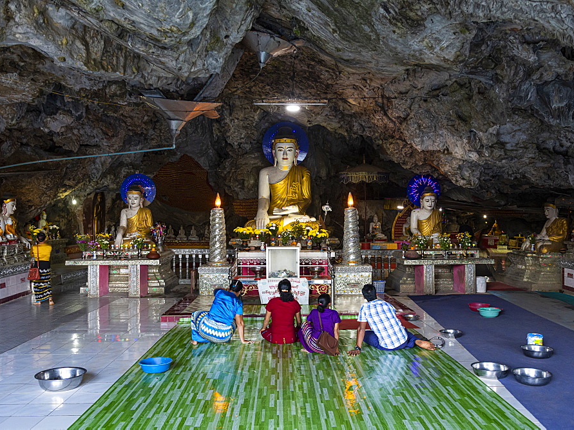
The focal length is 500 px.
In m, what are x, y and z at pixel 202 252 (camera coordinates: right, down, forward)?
(-2.29, 1.02, 13.60)

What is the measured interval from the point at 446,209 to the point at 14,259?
15.9 meters

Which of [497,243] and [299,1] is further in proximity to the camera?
[497,243]

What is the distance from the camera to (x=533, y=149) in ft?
35.2

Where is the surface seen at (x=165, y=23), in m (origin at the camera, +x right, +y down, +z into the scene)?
(-1.60, -2.51, 6.57)

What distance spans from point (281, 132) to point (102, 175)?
588cm

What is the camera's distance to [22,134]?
12.5 m

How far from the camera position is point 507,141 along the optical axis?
34.4 ft

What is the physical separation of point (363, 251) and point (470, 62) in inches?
264

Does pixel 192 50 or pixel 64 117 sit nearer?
pixel 192 50

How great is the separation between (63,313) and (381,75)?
7483mm

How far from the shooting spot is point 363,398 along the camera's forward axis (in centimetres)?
480

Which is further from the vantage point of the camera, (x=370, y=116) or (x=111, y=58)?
(x=370, y=116)

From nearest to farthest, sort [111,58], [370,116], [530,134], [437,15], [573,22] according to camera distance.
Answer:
[573,22]
[437,15]
[111,58]
[530,134]
[370,116]

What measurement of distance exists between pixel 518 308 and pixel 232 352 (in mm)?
5762

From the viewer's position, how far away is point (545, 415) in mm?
4416

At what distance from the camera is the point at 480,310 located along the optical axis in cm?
865

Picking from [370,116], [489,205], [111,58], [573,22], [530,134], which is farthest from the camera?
[489,205]

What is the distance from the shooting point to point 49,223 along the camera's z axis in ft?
56.1

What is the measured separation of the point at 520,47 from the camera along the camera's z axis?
7.41m

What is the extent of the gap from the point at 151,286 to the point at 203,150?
699cm

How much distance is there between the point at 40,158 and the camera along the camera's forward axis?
13532mm

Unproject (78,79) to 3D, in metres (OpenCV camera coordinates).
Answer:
(-3.96, -2.58, 9.55)
